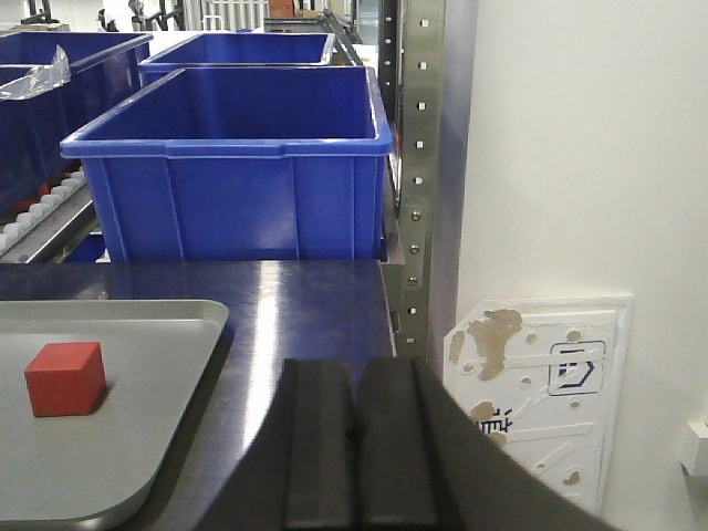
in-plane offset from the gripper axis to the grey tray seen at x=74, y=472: Left 156 mm; down 159 mm.
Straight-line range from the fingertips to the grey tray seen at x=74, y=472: 265 mm.
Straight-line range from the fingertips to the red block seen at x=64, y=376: 296 mm.
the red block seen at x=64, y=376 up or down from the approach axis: Down.
